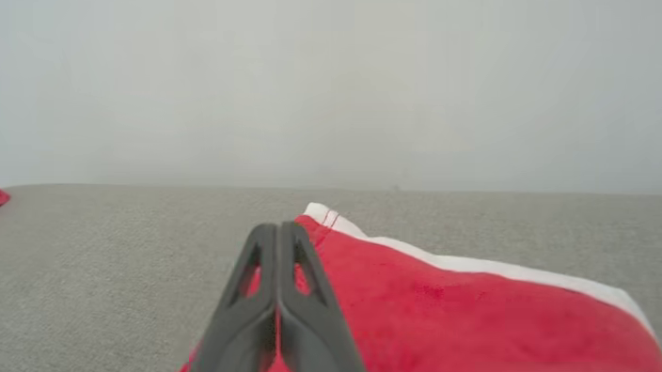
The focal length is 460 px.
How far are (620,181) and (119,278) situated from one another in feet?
1.534

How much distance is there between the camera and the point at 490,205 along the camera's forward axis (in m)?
0.352

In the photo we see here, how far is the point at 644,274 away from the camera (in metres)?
0.262

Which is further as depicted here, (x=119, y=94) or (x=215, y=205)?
(x=119, y=94)

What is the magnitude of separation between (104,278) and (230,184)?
32.5 centimetres

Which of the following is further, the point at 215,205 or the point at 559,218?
the point at 215,205

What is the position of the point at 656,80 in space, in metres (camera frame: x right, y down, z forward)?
(0.284, -0.092, 0.422)

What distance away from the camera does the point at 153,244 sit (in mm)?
352

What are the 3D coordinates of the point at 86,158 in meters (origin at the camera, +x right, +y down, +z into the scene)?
(-0.384, -0.043, 0.699)

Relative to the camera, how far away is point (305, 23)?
487 millimetres

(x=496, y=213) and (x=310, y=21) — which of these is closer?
(x=496, y=213)

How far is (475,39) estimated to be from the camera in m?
0.449

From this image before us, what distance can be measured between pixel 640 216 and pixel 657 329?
10.9 centimetres

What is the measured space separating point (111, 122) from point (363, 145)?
1.214 feet

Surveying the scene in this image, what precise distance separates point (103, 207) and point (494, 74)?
0.397m

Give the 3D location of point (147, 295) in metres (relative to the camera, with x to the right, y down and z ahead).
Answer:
(-0.121, 0.072, 0.296)

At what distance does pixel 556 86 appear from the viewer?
0.450 meters

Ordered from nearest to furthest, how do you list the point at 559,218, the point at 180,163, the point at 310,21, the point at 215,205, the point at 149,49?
the point at 559,218 < the point at 215,205 < the point at 310,21 < the point at 149,49 < the point at 180,163

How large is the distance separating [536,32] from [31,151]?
2.478ft

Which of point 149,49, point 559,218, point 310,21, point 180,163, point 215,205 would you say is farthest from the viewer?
point 180,163

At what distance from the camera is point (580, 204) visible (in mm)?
337

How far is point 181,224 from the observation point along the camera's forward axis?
0.377m

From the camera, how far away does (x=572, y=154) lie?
478mm
